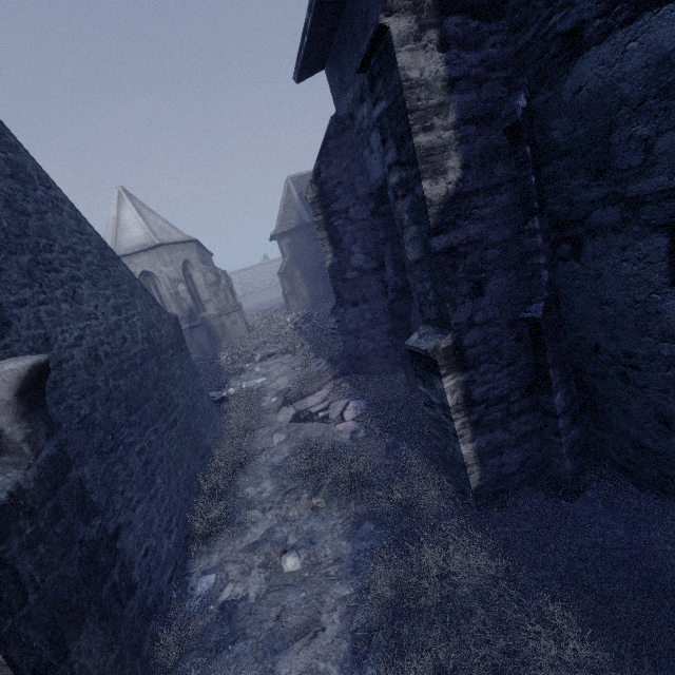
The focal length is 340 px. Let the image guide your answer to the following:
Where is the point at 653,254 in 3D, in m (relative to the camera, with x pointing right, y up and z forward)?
(2.42, 0.63, 2.59)

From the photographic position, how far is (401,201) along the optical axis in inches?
138

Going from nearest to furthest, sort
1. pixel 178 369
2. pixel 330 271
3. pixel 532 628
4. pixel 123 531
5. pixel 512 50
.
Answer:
pixel 532 628
pixel 512 50
pixel 123 531
pixel 178 369
pixel 330 271

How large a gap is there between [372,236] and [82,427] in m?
6.18

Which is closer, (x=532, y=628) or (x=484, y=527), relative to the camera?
(x=532, y=628)

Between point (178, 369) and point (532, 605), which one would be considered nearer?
point (532, 605)

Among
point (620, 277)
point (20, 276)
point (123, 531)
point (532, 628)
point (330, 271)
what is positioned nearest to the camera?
point (532, 628)

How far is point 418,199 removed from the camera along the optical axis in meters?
3.19

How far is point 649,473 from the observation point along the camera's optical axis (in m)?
3.22

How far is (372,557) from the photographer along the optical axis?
3.84 meters

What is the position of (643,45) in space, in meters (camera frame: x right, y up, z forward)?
(2.03, 1.93, 2.24)

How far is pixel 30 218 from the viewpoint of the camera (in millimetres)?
3924

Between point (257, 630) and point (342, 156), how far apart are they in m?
7.87

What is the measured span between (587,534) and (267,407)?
768cm

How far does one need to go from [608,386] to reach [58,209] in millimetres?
6944

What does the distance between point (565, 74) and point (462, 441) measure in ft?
11.0

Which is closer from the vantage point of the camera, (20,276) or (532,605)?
(532,605)

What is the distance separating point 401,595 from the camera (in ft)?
10.2

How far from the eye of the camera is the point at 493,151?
10.4ft

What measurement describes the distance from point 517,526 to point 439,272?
2.60 m

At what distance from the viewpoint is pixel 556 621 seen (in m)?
2.37

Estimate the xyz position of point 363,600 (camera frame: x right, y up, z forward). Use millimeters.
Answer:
(259, -2641, 3387)

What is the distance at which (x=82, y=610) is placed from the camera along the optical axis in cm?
250
